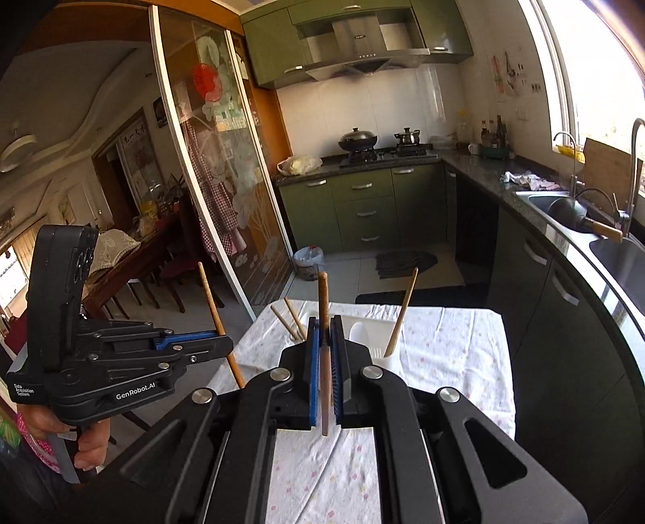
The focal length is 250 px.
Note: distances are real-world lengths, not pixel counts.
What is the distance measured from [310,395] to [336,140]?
91.85 inches

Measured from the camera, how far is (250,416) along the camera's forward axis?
0.06m

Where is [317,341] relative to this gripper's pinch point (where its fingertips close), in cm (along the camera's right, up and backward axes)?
(-0.2, 0.4, 2.5)

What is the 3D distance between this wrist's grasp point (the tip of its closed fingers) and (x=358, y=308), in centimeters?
46.0

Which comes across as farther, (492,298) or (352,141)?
(352,141)

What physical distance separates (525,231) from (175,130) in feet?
4.70

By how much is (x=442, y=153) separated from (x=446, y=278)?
3.146 feet

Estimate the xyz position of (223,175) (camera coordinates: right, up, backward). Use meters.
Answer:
(-0.544, 0.514, -1.261)

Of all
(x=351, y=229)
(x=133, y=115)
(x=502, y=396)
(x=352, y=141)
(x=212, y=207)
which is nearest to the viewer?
(x=502, y=396)

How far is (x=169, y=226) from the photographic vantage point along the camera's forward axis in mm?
1894

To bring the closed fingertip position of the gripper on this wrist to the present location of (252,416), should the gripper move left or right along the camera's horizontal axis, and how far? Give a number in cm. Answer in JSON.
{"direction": "left", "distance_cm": 2.0}

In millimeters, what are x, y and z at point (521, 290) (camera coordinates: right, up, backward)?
(711, -87, -666)

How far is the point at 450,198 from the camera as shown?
153.3 cm

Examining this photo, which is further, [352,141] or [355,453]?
[352,141]

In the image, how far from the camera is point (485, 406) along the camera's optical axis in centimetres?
28.8

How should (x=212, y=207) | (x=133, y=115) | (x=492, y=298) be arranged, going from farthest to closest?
1. (x=133, y=115)
2. (x=212, y=207)
3. (x=492, y=298)

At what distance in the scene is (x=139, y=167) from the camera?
267.0cm

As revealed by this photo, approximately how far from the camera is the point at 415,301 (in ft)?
4.96

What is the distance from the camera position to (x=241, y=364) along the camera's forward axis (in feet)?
1.63

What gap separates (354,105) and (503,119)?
127.1 cm

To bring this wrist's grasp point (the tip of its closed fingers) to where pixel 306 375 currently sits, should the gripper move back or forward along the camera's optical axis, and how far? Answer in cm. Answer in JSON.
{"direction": "back", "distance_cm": 4.7}

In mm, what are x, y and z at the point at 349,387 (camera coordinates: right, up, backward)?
(10, -40, -75)

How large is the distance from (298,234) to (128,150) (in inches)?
119.27

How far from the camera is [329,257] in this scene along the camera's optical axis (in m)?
2.16

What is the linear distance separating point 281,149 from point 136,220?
5.329 ft

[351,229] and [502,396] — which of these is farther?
[351,229]

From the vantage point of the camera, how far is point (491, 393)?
0.30 metres
